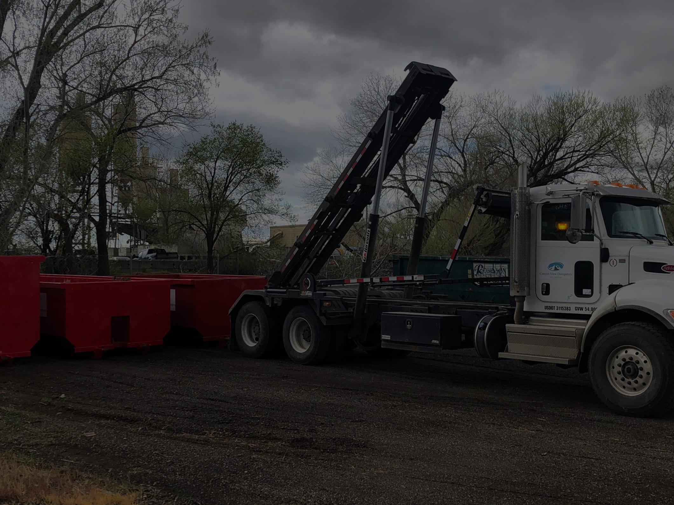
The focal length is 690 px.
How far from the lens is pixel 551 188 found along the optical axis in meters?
8.84

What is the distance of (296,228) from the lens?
30.6m

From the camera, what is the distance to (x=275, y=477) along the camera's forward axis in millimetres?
5421

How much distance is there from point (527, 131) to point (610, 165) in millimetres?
4052

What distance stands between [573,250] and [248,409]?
4.39 metres

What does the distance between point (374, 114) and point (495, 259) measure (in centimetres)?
1765

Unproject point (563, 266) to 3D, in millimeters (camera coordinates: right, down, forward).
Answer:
(2816, 177, 8668)

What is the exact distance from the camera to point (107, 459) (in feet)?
19.3

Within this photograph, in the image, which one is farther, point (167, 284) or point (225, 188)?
point (225, 188)

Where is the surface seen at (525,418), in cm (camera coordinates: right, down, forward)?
(206, 182, 761)

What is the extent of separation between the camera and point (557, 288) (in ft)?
28.6

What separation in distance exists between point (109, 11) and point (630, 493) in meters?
24.4

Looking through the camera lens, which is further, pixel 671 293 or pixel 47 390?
pixel 47 390

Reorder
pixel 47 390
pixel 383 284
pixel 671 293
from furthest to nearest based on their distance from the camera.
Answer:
1. pixel 383 284
2. pixel 47 390
3. pixel 671 293

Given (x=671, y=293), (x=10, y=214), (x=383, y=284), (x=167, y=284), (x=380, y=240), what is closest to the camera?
(x=671, y=293)

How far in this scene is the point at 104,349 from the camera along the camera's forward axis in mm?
11781

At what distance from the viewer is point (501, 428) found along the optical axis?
23.3 ft

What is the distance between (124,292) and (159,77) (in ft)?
51.8

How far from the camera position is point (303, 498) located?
4.94 metres

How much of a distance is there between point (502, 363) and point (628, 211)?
4.01 m

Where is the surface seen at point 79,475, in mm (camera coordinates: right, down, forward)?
(-2021, 1750, 5339)

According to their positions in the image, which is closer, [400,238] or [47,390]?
[47,390]

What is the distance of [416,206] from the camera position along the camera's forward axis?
2926cm
